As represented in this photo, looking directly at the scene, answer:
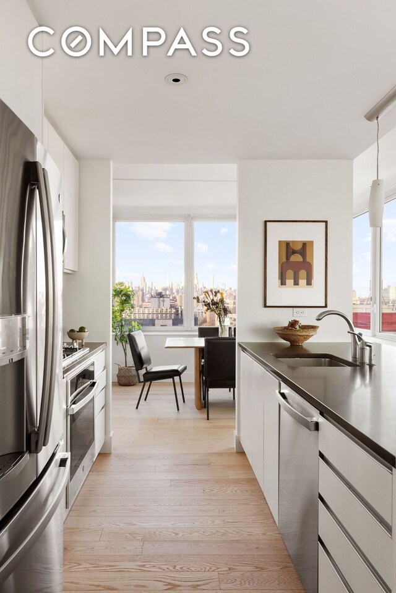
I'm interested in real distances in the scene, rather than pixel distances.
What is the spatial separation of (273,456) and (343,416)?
3.57 feet

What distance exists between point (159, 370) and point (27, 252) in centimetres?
380

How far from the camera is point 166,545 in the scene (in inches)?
86.3

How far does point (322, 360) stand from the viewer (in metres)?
2.85

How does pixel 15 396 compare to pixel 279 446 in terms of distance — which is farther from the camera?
pixel 279 446

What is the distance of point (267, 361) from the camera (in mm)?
2424

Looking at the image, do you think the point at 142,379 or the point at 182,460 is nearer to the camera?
the point at 182,460

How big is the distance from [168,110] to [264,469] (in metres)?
2.27

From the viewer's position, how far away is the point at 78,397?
2516 mm

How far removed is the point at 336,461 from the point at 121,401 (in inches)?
161

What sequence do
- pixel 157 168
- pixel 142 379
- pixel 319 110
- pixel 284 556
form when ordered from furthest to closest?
pixel 142 379
pixel 157 168
pixel 319 110
pixel 284 556

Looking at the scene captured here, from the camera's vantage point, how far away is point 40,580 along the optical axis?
1.17 m

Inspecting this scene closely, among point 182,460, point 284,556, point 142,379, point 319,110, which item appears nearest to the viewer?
point 284,556

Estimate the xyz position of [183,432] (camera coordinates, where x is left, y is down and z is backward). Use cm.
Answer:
(14, 128, -400)

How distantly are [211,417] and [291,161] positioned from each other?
8.77 feet

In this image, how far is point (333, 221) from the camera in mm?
3609

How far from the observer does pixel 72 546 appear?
216cm

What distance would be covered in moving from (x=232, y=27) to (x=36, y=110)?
0.92 metres

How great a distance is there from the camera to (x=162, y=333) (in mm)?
6535

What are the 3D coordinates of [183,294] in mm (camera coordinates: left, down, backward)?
(227, -34, -6664)

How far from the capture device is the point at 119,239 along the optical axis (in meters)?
6.65

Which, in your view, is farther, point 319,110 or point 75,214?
point 75,214

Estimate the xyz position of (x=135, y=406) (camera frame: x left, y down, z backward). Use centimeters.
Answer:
(73, 127, -493)
